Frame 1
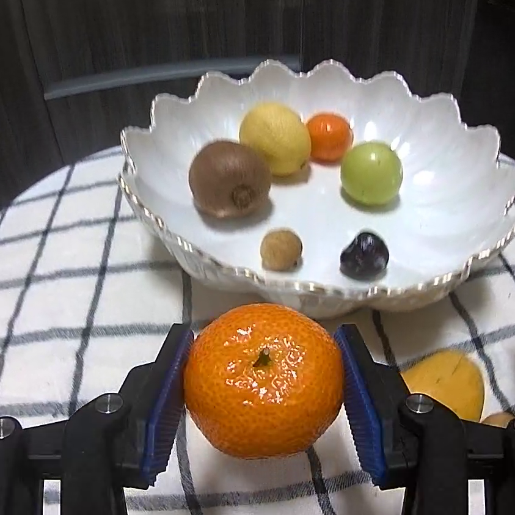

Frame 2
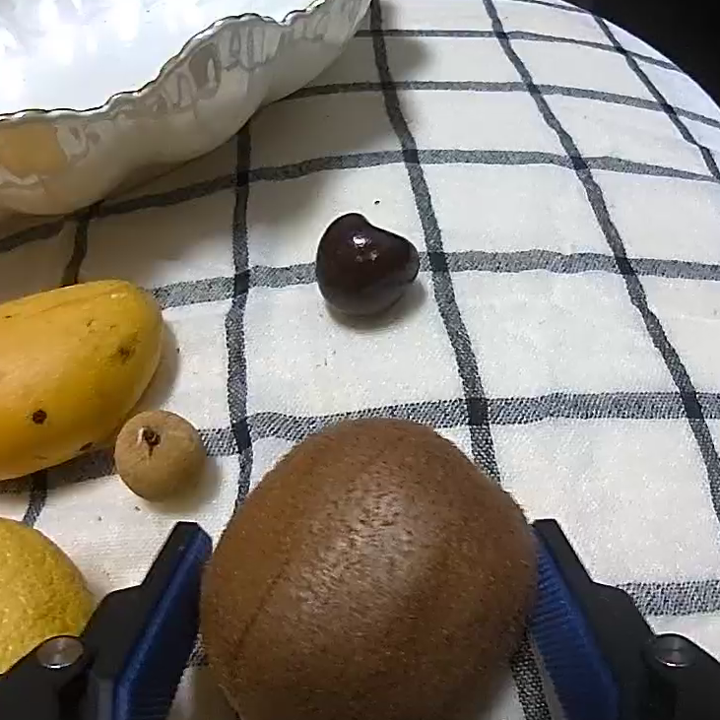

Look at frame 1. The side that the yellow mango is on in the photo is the right.
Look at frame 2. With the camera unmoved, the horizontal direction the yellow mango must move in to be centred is right.
